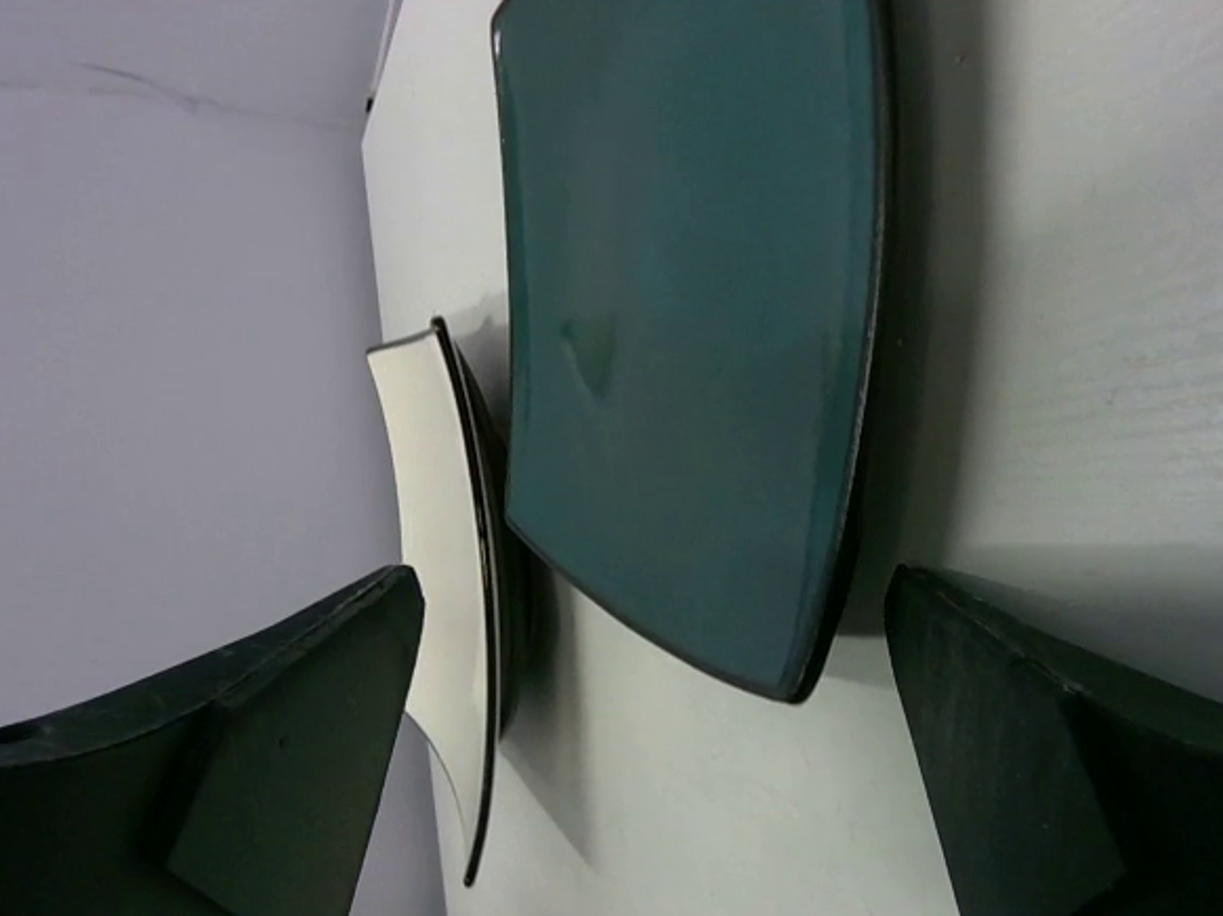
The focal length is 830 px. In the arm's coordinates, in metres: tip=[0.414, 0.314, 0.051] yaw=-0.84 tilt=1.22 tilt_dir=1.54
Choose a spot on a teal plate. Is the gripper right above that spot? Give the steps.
Teal plate: at (696, 116)
Spot straight below the gripper: (766, 569)
Gap right in the image ≈ -0.029 m
Gap up in the image ≈ 0.090 m
Image right, in the arm's axes = (cos(yaw), sin(yaw)) = (cos(-0.84), sin(-0.84)) = (0.667, -0.745)
Image up, in the arm's axes = (-sin(yaw), cos(yaw)) = (0.745, 0.667)
Move = gap right × image right + gap up × image up = -0.029 × (0.667, -0.745) + 0.090 × (0.745, 0.667) = (0.048, 0.082) m
New position = tip + move = (0.414, 0.314) + (0.048, 0.082) = (0.462, 0.396) m
Distance to move = √(0.048² + 0.082²) = 0.095 m
Lined up (within 0.02 m)? 0.095 ≥ 0.02, so no
